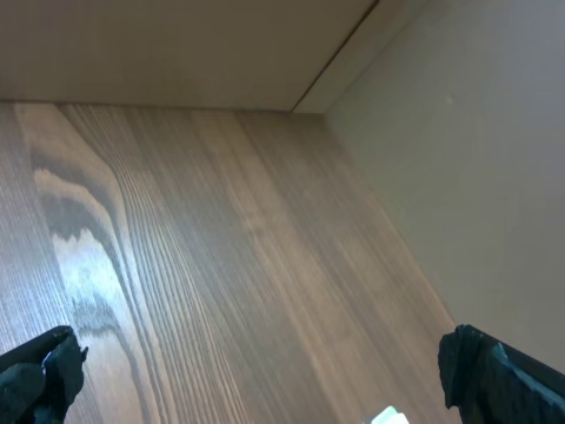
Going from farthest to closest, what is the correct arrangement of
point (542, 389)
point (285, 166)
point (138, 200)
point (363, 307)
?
point (285, 166) > point (363, 307) > point (138, 200) > point (542, 389)

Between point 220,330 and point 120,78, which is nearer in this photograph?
point 220,330

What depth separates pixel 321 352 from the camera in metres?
0.56

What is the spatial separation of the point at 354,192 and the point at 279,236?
0.27 meters

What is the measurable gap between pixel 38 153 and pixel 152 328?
0.27 meters

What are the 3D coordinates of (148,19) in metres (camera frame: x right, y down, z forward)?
(-0.178, -0.256, 0.499)

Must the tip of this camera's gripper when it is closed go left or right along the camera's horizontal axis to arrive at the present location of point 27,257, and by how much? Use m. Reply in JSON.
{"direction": "left", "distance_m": 0.278}

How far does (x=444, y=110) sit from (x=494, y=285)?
1.121ft

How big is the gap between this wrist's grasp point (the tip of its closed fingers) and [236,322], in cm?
43.2

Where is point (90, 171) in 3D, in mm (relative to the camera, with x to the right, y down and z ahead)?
(-262, -55, 507)

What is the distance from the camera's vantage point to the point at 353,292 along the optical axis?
0.67 metres

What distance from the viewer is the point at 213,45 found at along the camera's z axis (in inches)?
23.25

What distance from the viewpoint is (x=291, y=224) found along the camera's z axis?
0.67 metres

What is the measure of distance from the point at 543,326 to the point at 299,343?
440 mm

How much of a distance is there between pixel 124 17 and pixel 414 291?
68.0 cm

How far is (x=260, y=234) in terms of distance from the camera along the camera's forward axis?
617mm

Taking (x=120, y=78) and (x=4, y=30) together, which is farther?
(x=120, y=78)

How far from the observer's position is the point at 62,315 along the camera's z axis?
398 mm

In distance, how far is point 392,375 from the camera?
24.10 inches

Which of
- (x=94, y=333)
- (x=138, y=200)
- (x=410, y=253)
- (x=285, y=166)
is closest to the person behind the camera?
(x=94, y=333)

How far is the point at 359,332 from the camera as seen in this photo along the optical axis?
62.1 centimetres

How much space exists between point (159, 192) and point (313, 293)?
28.6 centimetres

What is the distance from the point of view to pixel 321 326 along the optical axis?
586mm

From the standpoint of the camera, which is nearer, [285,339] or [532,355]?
[285,339]

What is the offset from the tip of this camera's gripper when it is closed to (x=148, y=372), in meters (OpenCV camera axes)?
(-0.144, 0.144, 0.320)

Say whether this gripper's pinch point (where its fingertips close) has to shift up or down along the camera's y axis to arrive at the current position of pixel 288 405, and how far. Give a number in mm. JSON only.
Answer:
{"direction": "down", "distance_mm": 214}

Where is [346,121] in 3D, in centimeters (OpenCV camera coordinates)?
(15.0, -21.2, 90.8)
